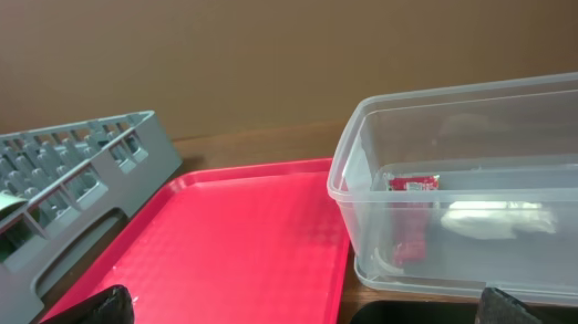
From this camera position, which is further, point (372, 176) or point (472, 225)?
point (372, 176)

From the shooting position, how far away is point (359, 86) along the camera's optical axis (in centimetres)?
58.5

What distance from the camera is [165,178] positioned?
58.6 centimetres

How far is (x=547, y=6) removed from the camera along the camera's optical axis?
1.503 ft

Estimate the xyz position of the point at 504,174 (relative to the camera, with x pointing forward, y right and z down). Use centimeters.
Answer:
(37.1, 23.0, 1.3)

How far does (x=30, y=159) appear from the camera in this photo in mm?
667

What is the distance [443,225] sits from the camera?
0.24 meters

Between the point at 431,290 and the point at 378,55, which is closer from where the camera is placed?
the point at 431,290

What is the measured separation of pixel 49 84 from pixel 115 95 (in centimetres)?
15.5

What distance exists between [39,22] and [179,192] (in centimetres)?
44.9

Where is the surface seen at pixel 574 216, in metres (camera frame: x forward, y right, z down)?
(0.202, 0.168, 0.032)

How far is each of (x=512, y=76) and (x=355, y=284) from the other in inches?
16.20

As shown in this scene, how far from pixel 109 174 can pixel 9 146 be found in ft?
1.24

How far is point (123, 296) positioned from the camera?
9.2 centimetres

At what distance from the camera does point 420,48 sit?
1.734 feet

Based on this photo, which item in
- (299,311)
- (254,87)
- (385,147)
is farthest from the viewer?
(254,87)

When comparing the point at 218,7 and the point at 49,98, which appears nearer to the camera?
the point at 218,7

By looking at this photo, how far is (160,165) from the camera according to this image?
22.82 inches

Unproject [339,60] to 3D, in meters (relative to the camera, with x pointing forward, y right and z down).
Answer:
(0.571, 0.081, -0.161)

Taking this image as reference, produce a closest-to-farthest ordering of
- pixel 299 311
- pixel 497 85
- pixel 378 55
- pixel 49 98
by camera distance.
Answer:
pixel 299 311 → pixel 497 85 → pixel 378 55 → pixel 49 98

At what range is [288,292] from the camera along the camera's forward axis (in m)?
0.32

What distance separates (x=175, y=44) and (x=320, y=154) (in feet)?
1.06

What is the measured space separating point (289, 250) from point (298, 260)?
0.063 ft
